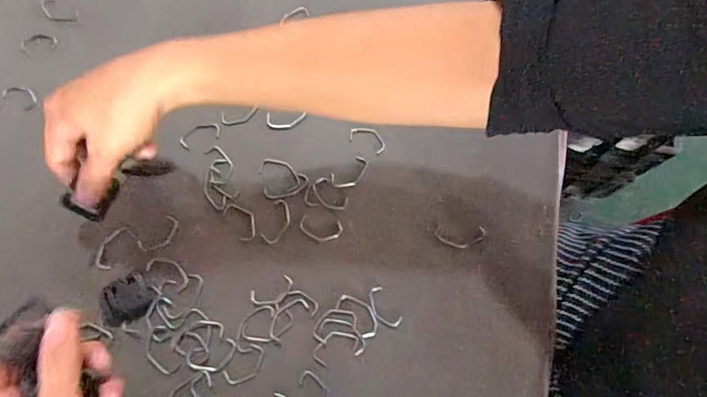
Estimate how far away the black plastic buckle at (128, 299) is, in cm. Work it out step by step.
Endpoints: (102, 318), (156, 290)
Real size: about 4.6 cm
Size in the image = sqrt((156 - 102)^2 + (318 - 290)^2) = 61 px
Focal length: about 460 px
Distance from the camera = focal length * real size / size in the image = 460 * 4.6 / 61 = 34.7 cm
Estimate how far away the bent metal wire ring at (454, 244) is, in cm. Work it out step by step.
Endpoints: (434, 235), (487, 234)
Real size: about 4.3 cm
Size in the image = sqrt((487 - 434)^2 + (235 - 234)^2) = 53 px
Distance from the camera = focal length * real size / size in the image = 460 * 4.3 / 53 = 37.3 cm
